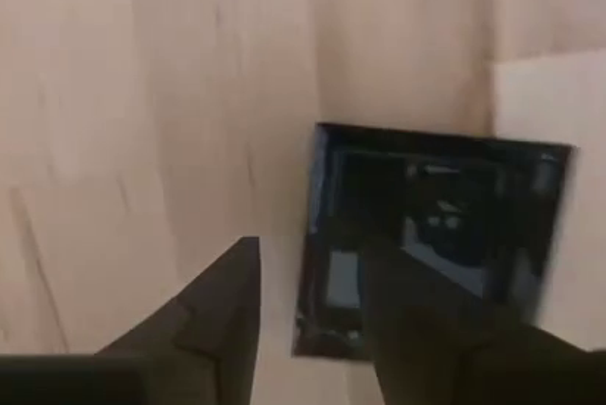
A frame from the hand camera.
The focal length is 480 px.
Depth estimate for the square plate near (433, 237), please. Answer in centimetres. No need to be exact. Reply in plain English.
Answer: From where the picture was taken, the square plate near (433, 237) is about 12 cm away.
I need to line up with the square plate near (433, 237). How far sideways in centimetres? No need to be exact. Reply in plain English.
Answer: The side offset from the fingertips to the square plate near (433, 237) works out to 3 cm to the right.
